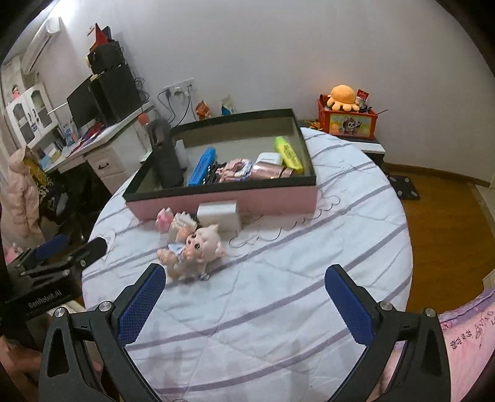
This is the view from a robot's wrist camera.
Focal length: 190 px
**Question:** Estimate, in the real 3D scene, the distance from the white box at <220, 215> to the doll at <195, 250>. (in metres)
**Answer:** about 0.053 m

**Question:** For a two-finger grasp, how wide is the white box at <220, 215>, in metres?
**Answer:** about 0.052 m

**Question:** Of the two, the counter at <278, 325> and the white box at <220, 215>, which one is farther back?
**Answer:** the white box

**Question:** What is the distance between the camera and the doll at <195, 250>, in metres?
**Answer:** about 0.201 m

